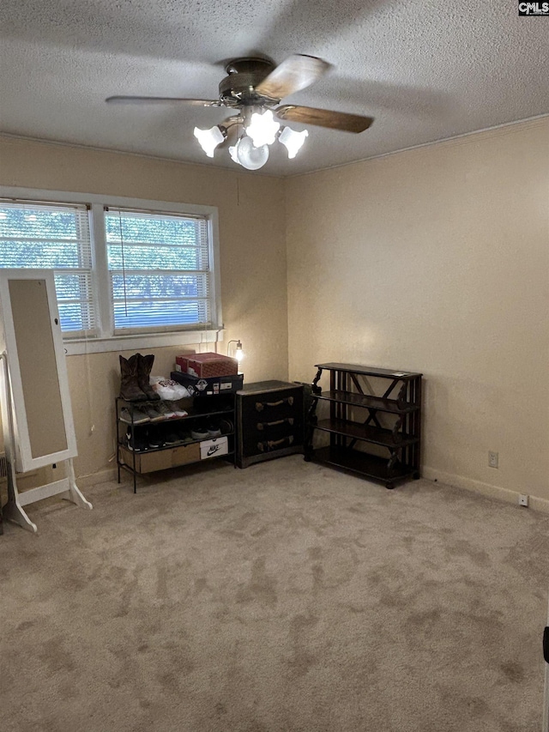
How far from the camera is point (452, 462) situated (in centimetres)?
410

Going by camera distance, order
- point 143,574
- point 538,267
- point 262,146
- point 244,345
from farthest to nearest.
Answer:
point 244,345 > point 538,267 > point 143,574 > point 262,146

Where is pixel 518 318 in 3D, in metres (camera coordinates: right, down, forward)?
(1.61, -0.31, 3.61)

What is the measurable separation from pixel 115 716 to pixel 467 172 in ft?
12.1

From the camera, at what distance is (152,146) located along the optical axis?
3967 mm

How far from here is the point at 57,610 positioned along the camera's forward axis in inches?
101

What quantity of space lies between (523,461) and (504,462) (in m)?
0.13

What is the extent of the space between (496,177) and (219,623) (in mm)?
3190

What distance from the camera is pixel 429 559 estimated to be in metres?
2.97

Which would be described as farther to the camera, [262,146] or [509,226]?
[509,226]

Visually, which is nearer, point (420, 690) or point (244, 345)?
point (420, 690)

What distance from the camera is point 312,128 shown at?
11.8 feet

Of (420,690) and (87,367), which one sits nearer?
(420,690)

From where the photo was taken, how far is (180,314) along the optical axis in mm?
4641

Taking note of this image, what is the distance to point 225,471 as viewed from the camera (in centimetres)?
446

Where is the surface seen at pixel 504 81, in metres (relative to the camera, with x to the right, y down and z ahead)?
(1.17, -1.44, 2.77)

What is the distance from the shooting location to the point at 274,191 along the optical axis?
5098 millimetres

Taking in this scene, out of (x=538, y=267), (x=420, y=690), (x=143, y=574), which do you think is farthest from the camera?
(x=538, y=267)

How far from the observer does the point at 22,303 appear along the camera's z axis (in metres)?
3.55

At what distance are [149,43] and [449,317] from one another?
2.67 meters

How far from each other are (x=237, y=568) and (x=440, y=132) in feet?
10.1

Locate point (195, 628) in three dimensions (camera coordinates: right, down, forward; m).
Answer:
(-0.35, 1.16, 2.42)

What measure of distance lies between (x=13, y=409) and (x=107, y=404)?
0.86 meters
